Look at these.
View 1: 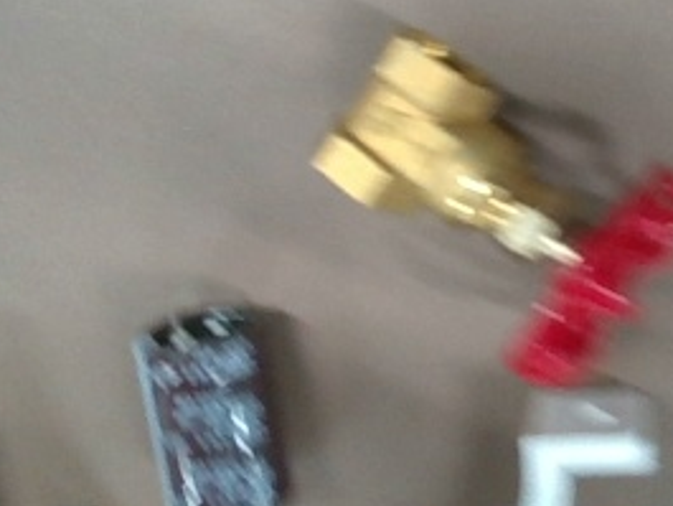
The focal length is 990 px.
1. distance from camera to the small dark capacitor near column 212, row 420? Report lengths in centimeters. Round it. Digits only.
23
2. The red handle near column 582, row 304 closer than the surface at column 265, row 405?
yes
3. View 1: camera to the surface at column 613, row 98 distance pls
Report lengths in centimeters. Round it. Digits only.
21
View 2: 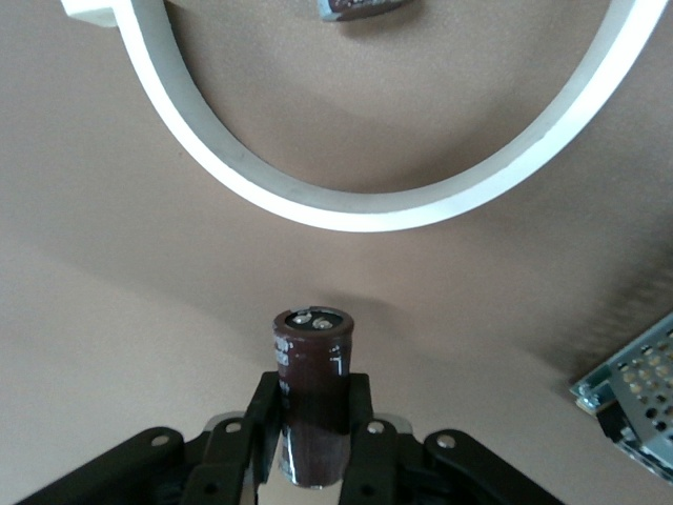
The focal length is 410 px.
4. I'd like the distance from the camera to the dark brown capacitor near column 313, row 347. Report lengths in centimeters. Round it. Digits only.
13
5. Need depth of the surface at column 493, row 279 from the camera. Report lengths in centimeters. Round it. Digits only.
16
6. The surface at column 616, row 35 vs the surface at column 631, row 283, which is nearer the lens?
surface at column 616, row 35
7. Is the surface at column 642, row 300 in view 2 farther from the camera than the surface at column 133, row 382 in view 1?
no
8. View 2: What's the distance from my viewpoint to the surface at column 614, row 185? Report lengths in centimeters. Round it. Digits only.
14
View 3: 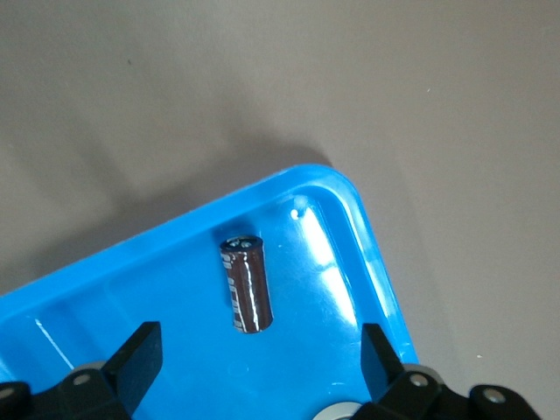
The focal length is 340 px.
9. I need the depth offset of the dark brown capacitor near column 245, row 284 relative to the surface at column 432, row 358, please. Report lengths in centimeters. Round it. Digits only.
-7
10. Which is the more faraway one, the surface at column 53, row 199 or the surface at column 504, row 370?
surface at column 504, row 370
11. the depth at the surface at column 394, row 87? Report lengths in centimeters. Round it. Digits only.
23
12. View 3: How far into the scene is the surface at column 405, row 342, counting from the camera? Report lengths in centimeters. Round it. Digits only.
25
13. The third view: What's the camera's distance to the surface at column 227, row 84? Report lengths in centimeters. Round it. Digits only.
21
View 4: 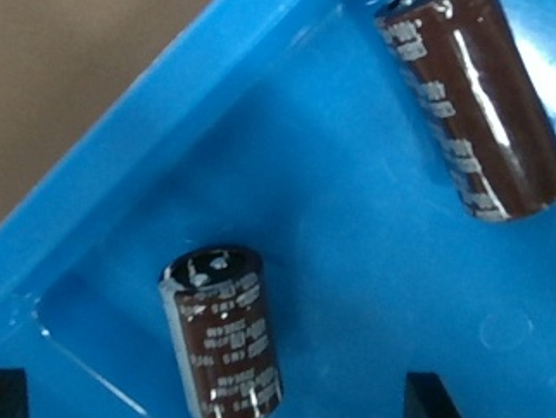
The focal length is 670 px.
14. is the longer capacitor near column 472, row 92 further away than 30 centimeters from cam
no
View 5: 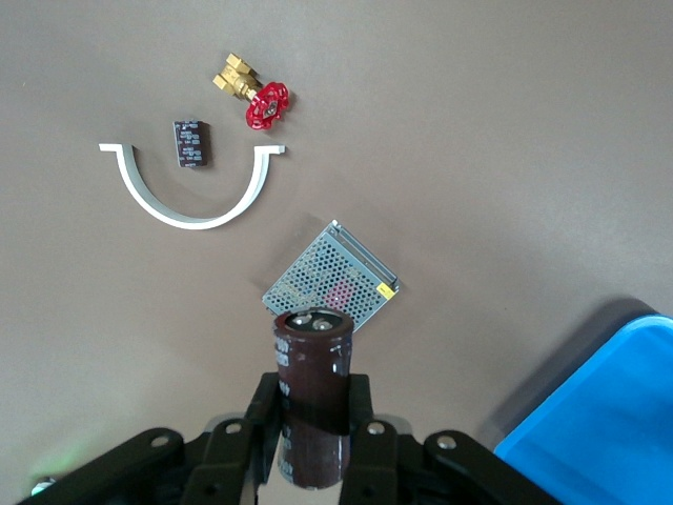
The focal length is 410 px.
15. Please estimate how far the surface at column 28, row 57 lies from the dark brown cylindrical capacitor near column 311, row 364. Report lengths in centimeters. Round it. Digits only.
51
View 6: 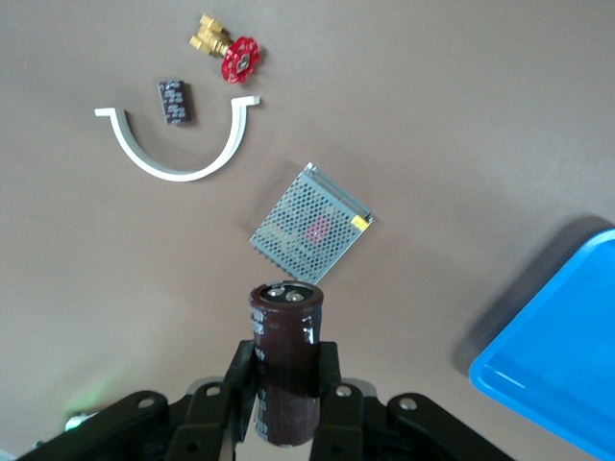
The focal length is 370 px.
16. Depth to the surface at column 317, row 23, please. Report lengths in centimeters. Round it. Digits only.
40
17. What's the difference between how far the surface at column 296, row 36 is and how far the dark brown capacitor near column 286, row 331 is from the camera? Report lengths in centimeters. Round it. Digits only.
27
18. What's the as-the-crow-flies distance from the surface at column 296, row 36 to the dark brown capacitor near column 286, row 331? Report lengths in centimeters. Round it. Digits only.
37
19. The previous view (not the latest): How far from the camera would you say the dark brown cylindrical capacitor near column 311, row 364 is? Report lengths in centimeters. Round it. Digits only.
14
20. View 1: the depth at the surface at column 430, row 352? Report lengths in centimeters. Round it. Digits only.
24
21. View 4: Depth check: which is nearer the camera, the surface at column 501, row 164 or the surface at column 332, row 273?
surface at column 501, row 164
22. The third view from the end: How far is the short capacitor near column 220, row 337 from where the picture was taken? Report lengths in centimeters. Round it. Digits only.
19
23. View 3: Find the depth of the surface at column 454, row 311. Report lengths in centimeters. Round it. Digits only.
28
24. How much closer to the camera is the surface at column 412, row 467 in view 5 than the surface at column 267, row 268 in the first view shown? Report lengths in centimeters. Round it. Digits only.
13
